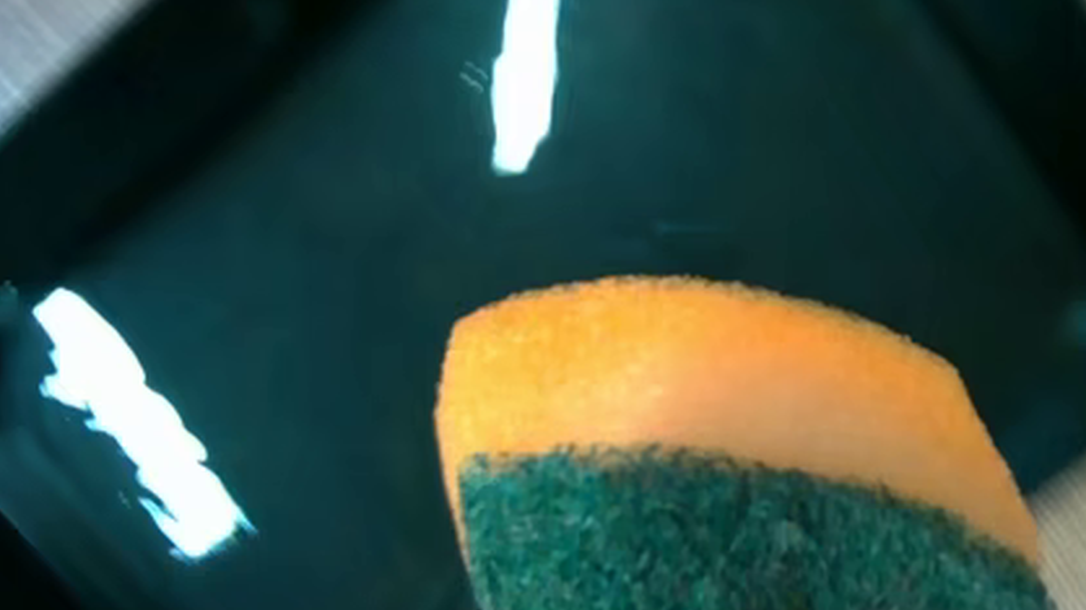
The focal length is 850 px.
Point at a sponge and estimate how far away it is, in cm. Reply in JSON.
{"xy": [746, 525], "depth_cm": 6.8}
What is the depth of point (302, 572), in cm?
21.5
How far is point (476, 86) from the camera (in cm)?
19.7
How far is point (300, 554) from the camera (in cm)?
21.5
